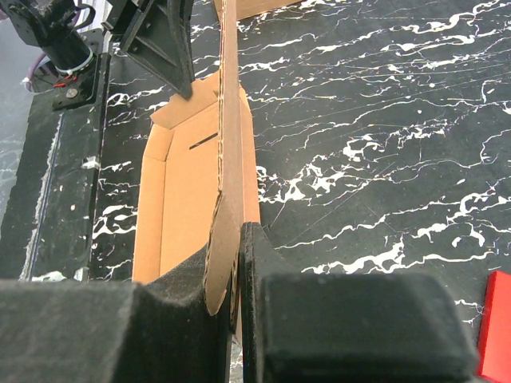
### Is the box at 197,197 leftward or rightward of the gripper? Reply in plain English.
Relative to the gripper, the box at 197,197 is on the left.

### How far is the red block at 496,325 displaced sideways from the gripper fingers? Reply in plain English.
The side-to-side move that centers the gripper on the red block at 496,325 is 19.7 cm to the right.

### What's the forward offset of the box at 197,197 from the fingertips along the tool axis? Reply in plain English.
Moving straight along its axis, the tool tip reaches the level of the box at 197,197 after 12.8 cm.

